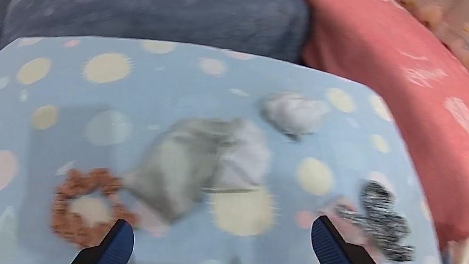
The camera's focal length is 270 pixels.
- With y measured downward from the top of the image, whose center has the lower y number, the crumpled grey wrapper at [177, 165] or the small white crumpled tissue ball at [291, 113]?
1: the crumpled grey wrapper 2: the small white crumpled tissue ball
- 2
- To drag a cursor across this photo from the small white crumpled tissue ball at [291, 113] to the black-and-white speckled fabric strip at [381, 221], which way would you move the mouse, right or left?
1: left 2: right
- 2
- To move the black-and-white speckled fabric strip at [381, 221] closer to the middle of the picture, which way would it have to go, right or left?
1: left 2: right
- 1
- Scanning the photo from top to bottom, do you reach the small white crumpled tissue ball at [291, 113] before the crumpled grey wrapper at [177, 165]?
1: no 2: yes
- 2
